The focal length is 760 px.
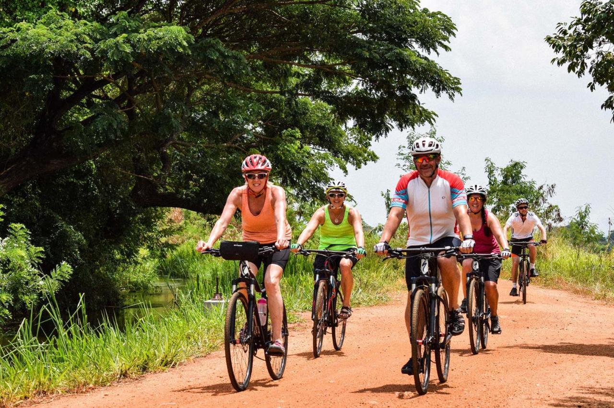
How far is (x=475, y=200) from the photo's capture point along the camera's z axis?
9.69 metres

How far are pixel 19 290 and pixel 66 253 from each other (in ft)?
16.7

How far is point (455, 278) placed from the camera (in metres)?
7.13

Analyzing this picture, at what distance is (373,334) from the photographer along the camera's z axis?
1111cm

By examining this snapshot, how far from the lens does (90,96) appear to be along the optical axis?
57.9ft

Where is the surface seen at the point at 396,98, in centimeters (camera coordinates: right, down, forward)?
(219, -257, 1852)

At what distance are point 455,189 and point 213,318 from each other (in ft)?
17.5

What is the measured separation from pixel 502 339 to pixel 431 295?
4247 millimetres

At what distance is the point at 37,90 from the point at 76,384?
736 centimetres

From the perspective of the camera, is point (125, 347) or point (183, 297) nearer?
point (125, 347)

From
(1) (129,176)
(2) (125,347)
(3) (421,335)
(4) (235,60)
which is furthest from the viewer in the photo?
(1) (129,176)

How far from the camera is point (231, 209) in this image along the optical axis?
7254 mm

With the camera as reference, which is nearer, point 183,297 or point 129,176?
point 183,297

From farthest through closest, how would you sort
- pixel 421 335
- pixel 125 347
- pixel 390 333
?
pixel 390 333, pixel 125 347, pixel 421 335

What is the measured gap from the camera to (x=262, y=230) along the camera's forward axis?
740 centimetres

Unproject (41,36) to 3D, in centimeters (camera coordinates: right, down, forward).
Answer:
(-458, -289, 1308)

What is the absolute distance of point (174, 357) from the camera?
9078 millimetres

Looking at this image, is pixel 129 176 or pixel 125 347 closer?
pixel 125 347

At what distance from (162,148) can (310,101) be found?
5.99 m

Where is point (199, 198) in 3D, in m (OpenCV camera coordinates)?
(-2.80, -0.14, 19.83)

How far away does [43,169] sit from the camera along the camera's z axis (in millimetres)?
16391

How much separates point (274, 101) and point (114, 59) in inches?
353

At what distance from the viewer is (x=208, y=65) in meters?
14.8
